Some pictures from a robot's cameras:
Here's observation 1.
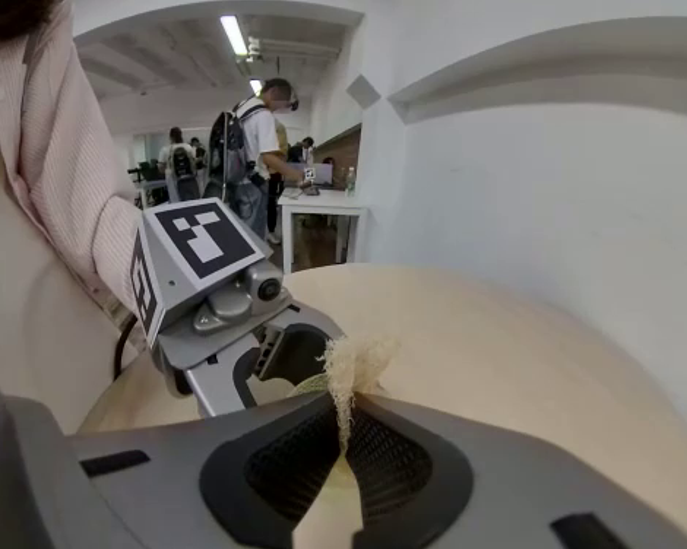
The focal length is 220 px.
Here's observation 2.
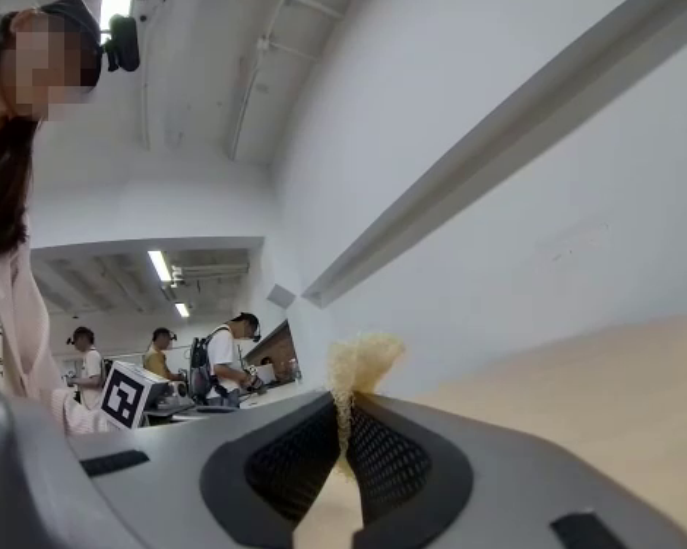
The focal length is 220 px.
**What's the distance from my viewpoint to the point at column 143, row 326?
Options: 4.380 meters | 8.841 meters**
4.380 meters

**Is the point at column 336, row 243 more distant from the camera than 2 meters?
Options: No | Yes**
No

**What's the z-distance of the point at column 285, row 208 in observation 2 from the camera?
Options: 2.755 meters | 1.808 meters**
1.808 meters

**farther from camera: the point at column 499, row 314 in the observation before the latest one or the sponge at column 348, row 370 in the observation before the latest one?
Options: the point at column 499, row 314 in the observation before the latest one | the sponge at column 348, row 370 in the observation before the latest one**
the point at column 499, row 314 in the observation before the latest one

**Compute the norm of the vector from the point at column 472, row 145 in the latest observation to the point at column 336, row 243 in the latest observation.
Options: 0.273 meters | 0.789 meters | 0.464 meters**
0.789 meters

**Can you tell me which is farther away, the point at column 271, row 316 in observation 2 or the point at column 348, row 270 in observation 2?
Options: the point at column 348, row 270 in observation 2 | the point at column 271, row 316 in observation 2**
the point at column 271, row 316 in observation 2

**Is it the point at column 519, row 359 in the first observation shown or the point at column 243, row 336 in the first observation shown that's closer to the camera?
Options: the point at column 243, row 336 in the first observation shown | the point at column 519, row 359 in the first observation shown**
the point at column 243, row 336 in the first observation shown

